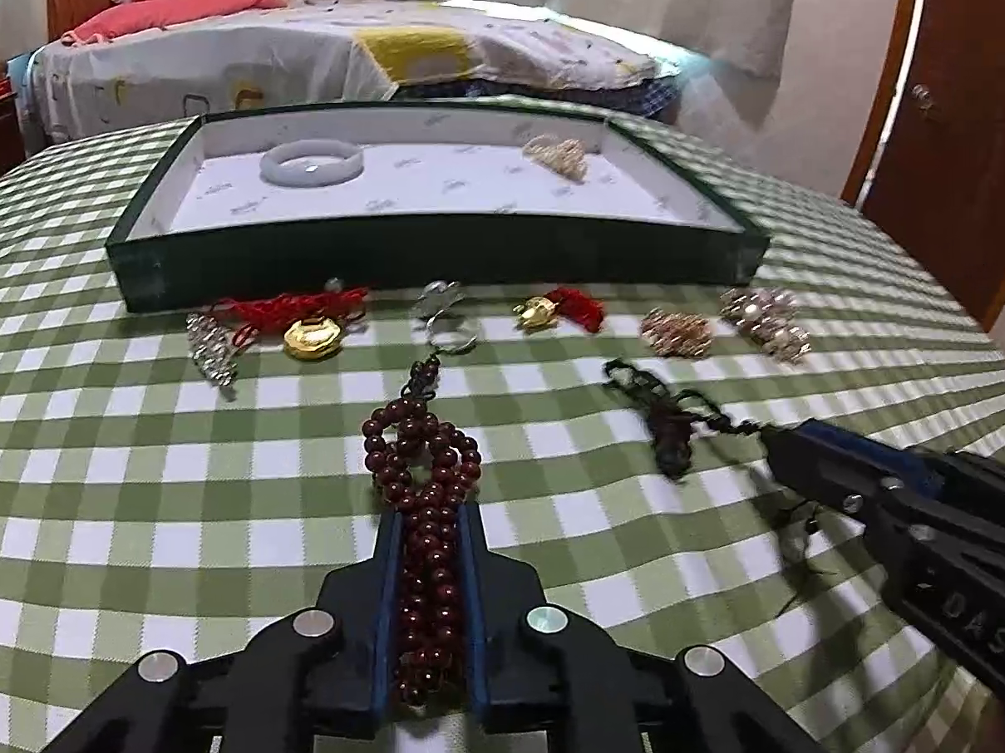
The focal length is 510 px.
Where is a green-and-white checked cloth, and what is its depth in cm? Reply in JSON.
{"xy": [10, 494], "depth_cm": 12.4}
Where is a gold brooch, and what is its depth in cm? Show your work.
Location: (310, 341)
Edges: (283, 339), (342, 339)
Size in pixels = 342 - 283 = 59 px
Actual size ≈ 2.2 cm
Depth = focal length × actual size / size in pixels = 510 × 2.2 / 59 = 19.0 cm
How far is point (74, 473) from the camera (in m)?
0.134
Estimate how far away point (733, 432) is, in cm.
16.2
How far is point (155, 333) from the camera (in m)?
0.184
